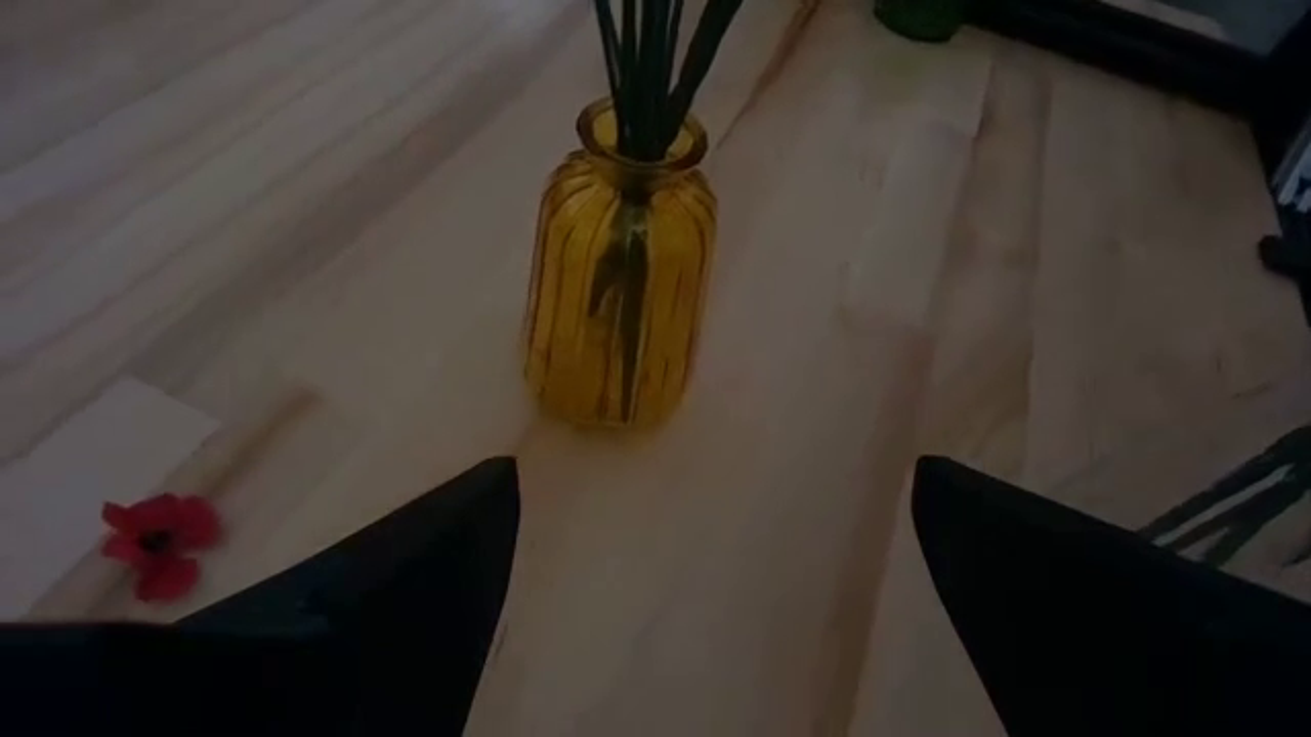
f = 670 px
Question: Turning the picture a quarter turn clockwise, is the red bloom at pixel (x=166, y=525) then above or below the yellow vase at pixel (x=625, y=218)?
Answer: above

Question: If I exchange the positions of the red bloom at pixel (x=166, y=525) and the yellow vase at pixel (x=625, y=218), which way does the red bloom at pixel (x=166, y=525) travel in this photo, left or right?
Answer: right

